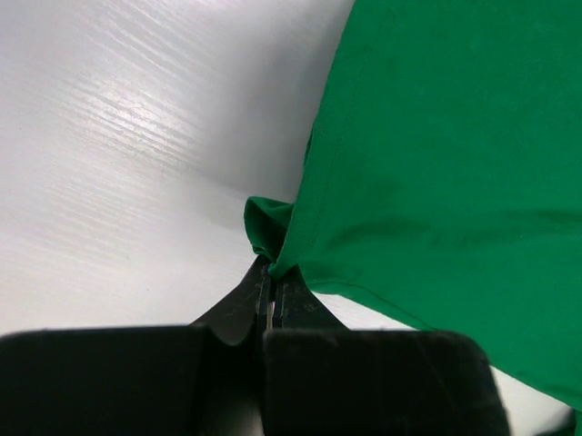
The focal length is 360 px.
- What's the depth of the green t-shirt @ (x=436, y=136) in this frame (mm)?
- 170 mm
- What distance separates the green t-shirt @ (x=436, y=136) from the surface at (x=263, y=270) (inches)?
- 4.3 in
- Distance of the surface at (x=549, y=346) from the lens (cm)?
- 27.1 cm
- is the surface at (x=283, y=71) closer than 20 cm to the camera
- yes
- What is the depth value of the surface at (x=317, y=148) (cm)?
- 16.4 cm
